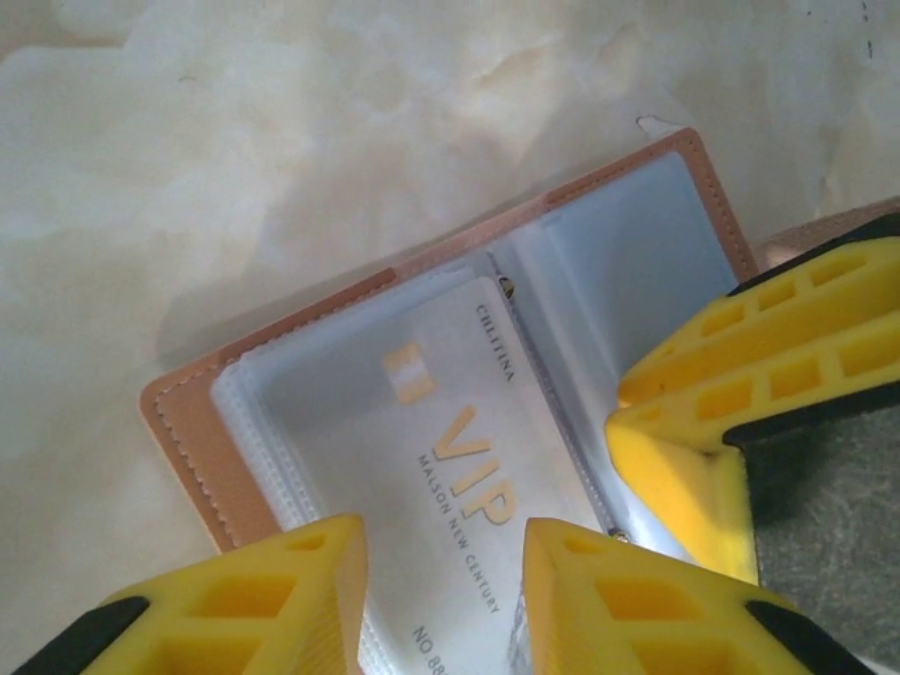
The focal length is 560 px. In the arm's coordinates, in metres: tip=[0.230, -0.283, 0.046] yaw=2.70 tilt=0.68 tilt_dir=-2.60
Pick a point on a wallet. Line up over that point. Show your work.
Wallet: at (436, 400)
Spot straight below the gripper: (402, 518)
Offset right in the picture ~ 0.007 m
Offset up in the picture ~ 0.024 m
Picture right, in the arm's axes = (cos(yaw), sin(yaw)) = (cos(2.70), sin(2.70)) = (-0.904, 0.427)
Picture up, in the arm's axes = (-sin(yaw), cos(yaw)) = (-0.427, -0.904)
Move = offset right * picture right + offset up * picture up = 0.007 * (-0.904, 0.427) + 0.024 * (-0.427, -0.904) = (-0.017, -0.019) m
New position = tip + move = (0.230, -0.283) + (-0.017, -0.019) = (0.213, -0.302) m
Distance to move = sqrt((-0.017)**2 + (-0.019)**2) = 0.025 m
Lined up before the move (within 0.02 m)? 0.025 >= 0.02, so no
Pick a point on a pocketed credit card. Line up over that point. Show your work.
Pocketed credit card: at (416, 422)
Spot straight below the gripper: (402, 518)
Offset right in the picture ~ 0.003 m
Offset up in the picture ~ 0.019 m
Picture right, in the arm's axes = (cos(yaw), sin(yaw)) = (cos(2.70), sin(2.70)) = (-0.904, 0.427)
Picture up, in the arm's axes = (-sin(yaw), cos(yaw)) = (-0.427, -0.904)
Move = offset right * picture right + offset up * picture up = 0.003 * (-0.904, 0.427) + 0.019 * (-0.427, -0.904) = (-0.011, -0.016) m
New position = tip + move = (0.230, -0.283) + (-0.011, -0.016) = (0.219, -0.299) m
Distance to move = sqrt((-0.011)**2 + (-0.016)**2) = 0.019 m
Lined up before the move (within 0.02 m)? 0.019 < 0.02, so yes
